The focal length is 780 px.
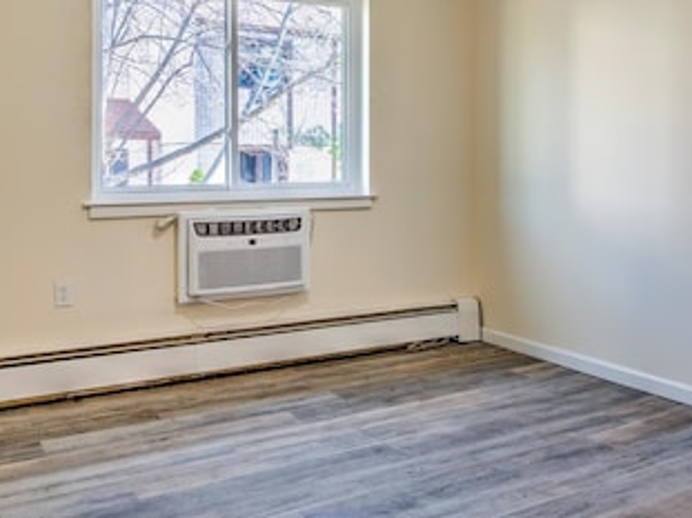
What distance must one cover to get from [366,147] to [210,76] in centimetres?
93

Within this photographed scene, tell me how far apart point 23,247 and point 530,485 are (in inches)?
90.1

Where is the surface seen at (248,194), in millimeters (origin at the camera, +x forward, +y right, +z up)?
(3967, -491, 333)

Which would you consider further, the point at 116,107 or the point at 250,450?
the point at 116,107

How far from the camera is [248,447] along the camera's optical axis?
9.65 ft

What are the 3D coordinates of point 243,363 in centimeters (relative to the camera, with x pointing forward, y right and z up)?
(395, -50, -50)

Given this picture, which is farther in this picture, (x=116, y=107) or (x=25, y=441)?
(x=116, y=107)

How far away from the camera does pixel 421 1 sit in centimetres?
429

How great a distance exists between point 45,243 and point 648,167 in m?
2.69

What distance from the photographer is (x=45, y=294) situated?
3.51 meters

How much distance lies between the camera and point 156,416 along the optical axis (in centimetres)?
330

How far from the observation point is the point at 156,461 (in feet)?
9.29

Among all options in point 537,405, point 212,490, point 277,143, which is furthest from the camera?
point 277,143

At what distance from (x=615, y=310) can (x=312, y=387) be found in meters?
1.47

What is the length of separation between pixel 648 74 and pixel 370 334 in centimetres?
196

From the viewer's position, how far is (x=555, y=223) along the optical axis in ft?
13.1

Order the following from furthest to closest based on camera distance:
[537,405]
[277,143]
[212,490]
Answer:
[277,143] → [537,405] → [212,490]

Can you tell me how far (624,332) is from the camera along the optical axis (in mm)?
3645

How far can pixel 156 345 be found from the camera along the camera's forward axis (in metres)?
3.72

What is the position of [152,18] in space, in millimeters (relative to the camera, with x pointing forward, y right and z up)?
(3677, -923, 1151)

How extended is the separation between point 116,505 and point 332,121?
7.81 ft

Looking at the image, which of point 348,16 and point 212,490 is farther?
point 348,16

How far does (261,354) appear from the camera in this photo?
399 centimetres
